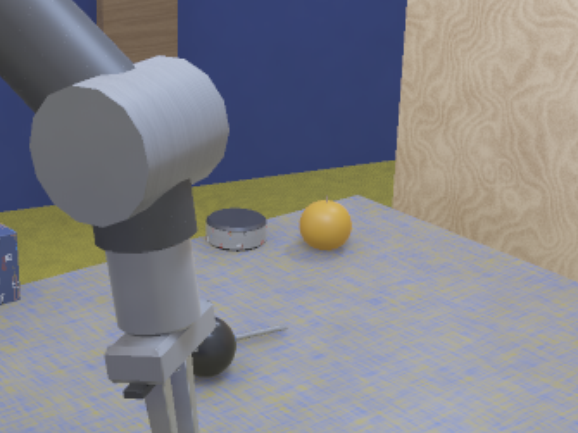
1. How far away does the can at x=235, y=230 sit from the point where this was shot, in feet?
Estimated at 5.0 feet.
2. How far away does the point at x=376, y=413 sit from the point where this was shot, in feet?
Estimated at 3.8 feet.
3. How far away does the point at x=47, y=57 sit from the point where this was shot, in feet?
Estimated at 2.4 feet.
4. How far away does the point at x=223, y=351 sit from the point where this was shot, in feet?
Estimated at 3.9 feet.
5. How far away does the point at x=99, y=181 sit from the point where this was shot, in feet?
Estimated at 2.4 feet.
